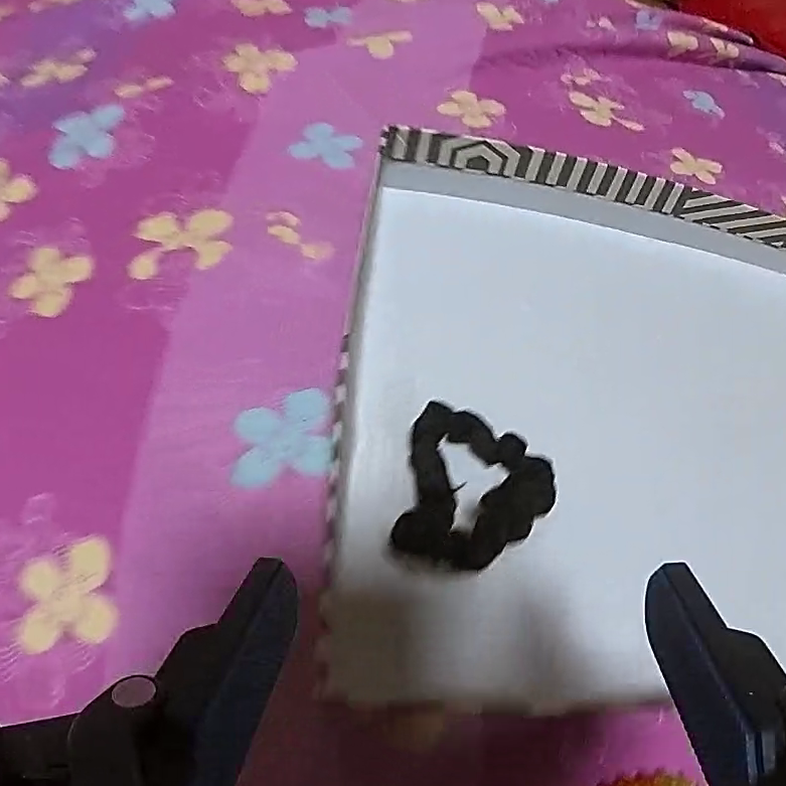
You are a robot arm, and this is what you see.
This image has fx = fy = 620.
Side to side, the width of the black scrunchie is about 4.4 cm.
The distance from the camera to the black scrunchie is 19.5 cm.
